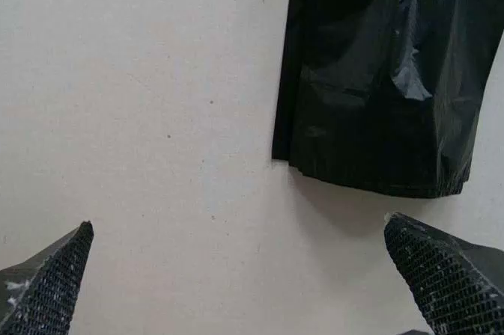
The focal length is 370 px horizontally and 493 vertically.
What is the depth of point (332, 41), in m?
0.484
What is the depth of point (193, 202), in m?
0.573
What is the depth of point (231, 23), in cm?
50.7
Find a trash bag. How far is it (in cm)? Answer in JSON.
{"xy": [394, 35], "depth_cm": 44.1}
